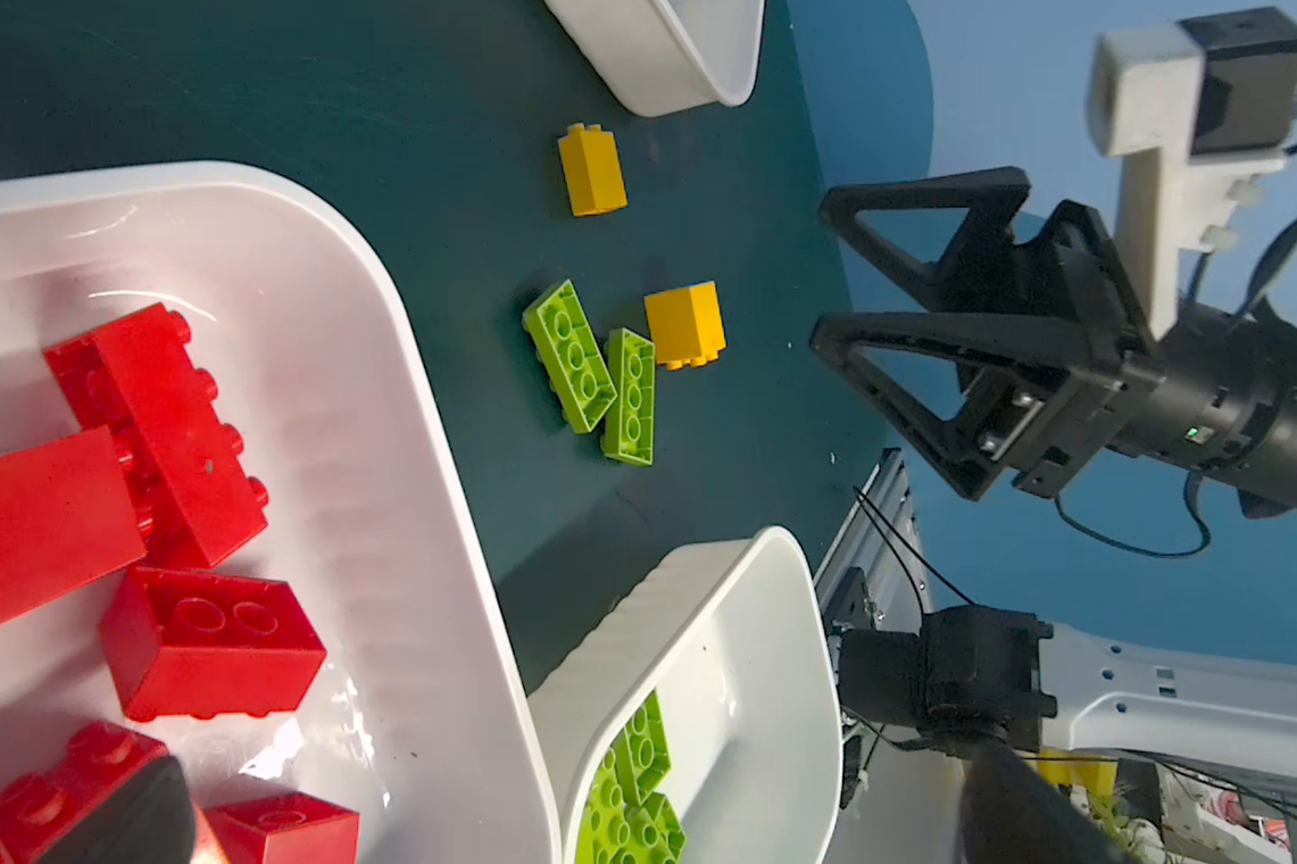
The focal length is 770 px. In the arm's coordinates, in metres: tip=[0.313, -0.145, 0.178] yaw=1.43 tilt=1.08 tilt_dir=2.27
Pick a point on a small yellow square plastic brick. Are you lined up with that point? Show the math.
Small yellow square plastic brick: at (589, 146)
Going straight down, the gripper lands at: (61, 657)
Error right in the image ≈ 0.204 m
Error up in the image ≈ 0.207 m
Image right, in the arm's axes = (cos(yaw), sin(yaw)) = (cos(1.43), sin(1.43)) = (0.140, 0.990)
Image up, in the arm's axes = (-sin(yaw), cos(yaw)) = (-0.990, 0.140)
Move = error right × image right + error up × image up = 0.204 × (0.140, 0.990) + 0.207 × (-0.990, 0.140) = (-0.176, 0.231) m
Goal = tip + move = (0.313, -0.145) + (-0.176, 0.231) = (0.137, 0.086) m
Distance to move = √((-0.176)² + 0.231²) = 0.290 m
Lined up (within 0.02 m)? 0.290 ≥ 0.02, so no
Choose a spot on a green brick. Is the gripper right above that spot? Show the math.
Green brick: at (559, 325)
Going straight down, the gripper lands at: (61, 657)
Error right in the image ≈ 0.189 m
Error up in the image ≈ 0.117 m
Image right, in the arm's axes = (cos(yaw), sin(yaw)) = (cos(1.43), sin(1.43)) = (0.140, 0.990)
Image up, in the arm's axes = (-sin(yaw), cos(yaw)) = (-0.990, 0.140)
Move = error right × image right + error up × image up = 0.189 × (0.140, 0.990) + 0.117 × (-0.990, 0.140) = (-0.089, 0.203) m
Goal = tip + move = (0.313, -0.145) + (-0.089, 0.203) = (0.224, 0.058) m
Distance to move = √((-0.089)² + 0.203²) = 0.222 m
Lined up (within 0.02 m)? 0.222 ≥ 0.02, so no
